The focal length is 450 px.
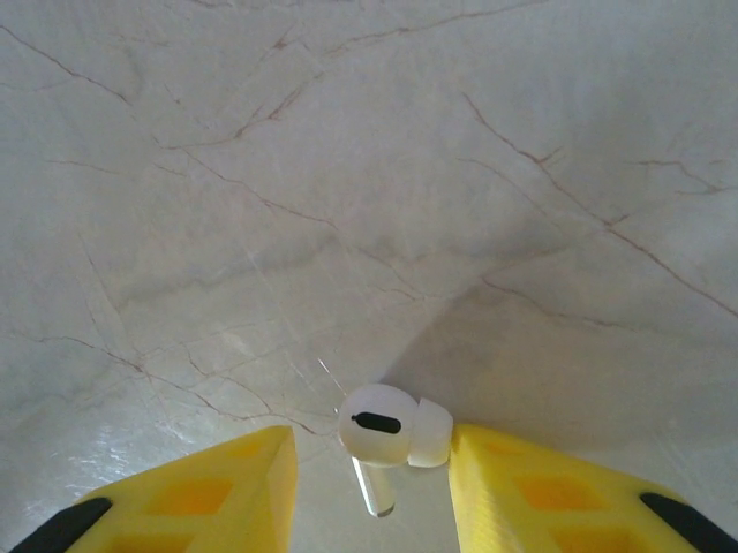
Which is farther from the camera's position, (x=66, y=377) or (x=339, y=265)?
(x=66, y=377)

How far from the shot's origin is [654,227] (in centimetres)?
6.9

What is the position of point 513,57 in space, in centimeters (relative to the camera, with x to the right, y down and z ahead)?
(2.3, -3.4, 6.9)

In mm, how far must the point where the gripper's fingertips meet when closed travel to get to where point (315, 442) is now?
19

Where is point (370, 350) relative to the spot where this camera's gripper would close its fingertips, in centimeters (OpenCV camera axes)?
(0.0, -2.0, 0.1)

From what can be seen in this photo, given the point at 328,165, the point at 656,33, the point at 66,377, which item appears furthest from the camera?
the point at 66,377

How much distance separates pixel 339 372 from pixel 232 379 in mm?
29

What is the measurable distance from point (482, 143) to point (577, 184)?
0.02m

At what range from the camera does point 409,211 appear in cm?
8.2

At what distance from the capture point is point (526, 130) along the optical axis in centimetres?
7.1

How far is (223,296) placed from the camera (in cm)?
10.2

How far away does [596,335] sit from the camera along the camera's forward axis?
77 millimetres

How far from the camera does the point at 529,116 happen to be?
0.232 feet

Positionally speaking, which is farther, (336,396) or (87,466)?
(87,466)

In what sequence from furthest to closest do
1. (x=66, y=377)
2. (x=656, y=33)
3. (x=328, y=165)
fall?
(x=66, y=377) → (x=328, y=165) → (x=656, y=33)

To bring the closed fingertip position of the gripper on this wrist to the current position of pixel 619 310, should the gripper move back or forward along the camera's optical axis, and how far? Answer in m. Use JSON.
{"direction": "back", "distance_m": 0.018}

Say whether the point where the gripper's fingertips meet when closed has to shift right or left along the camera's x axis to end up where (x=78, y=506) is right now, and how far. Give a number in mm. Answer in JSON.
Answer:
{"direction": "left", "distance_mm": 41}

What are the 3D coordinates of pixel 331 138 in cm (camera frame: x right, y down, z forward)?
(-0.6, -2.5, 8.3)

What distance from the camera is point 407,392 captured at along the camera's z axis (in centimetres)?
9.4

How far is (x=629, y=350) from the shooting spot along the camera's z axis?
0.250 feet

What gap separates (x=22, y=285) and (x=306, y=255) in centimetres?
9.1

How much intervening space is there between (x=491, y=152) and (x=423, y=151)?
11mm

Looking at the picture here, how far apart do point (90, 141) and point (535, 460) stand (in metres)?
0.11

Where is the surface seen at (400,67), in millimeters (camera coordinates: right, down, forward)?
(6, -35, 75)

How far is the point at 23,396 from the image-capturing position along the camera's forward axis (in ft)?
0.47

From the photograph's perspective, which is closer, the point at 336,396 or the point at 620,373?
the point at 620,373

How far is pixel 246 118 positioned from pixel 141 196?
34 millimetres
